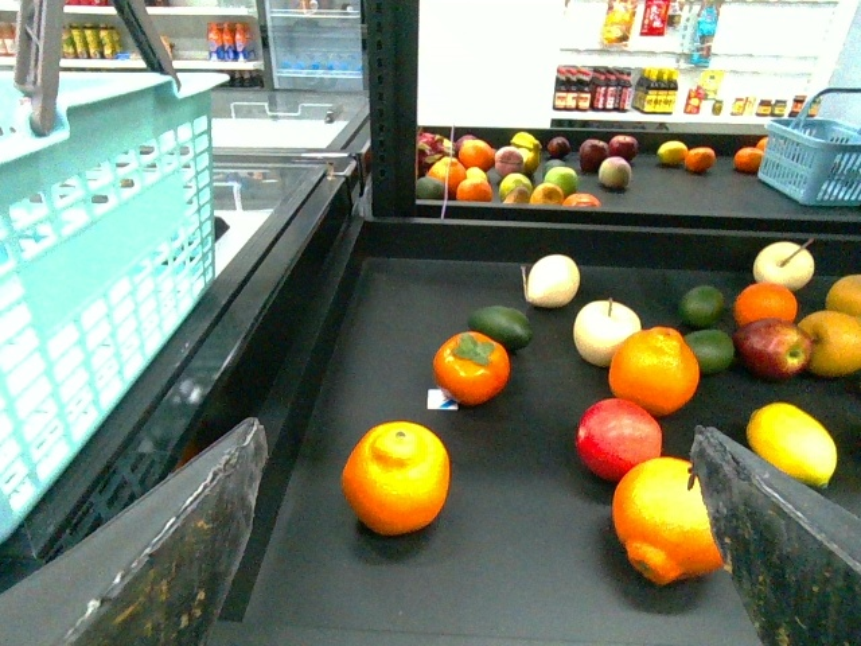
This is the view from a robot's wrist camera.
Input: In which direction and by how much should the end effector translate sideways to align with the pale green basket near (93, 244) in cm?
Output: 20.9 centimeters left
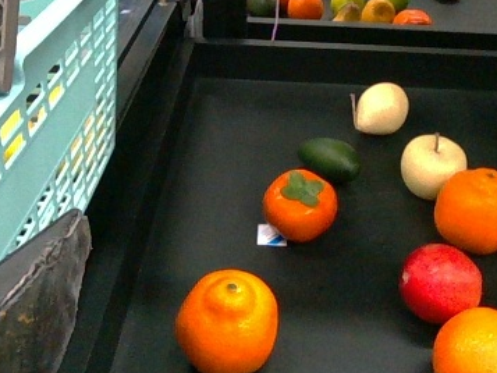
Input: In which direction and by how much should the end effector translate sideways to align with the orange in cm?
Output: 17.8 centimeters right
